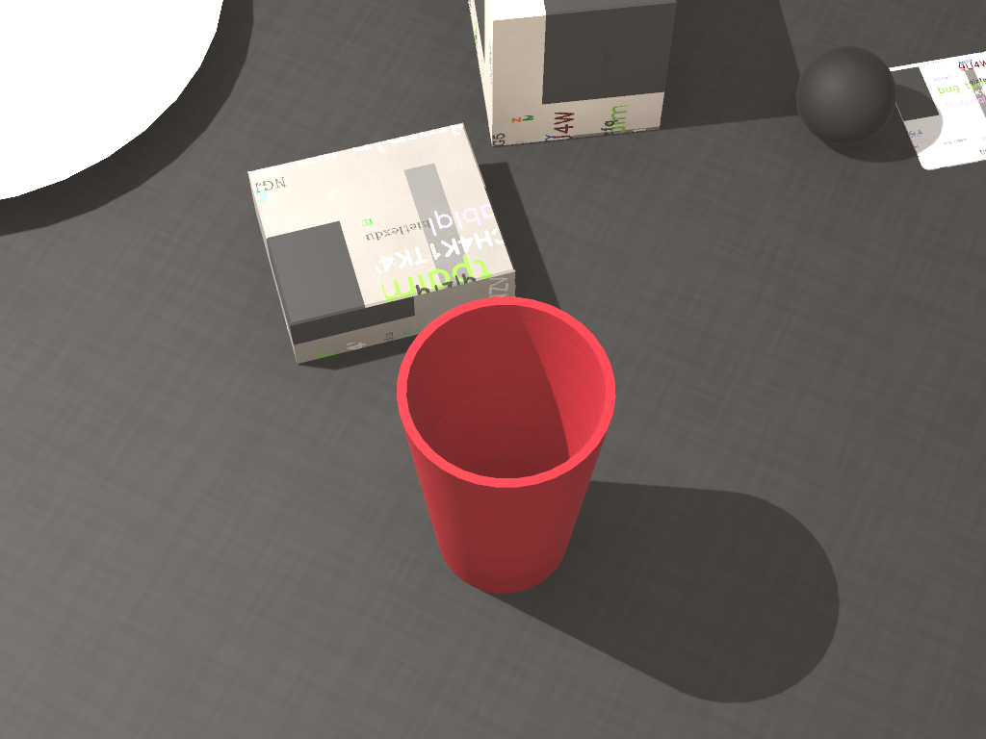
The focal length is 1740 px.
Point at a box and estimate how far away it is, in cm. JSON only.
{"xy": [379, 240], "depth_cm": 65.9}
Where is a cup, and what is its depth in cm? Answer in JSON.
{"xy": [505, 423], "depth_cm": 60.9}
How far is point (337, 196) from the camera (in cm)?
66.8
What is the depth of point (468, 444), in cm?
61.3
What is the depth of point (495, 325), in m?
0.563
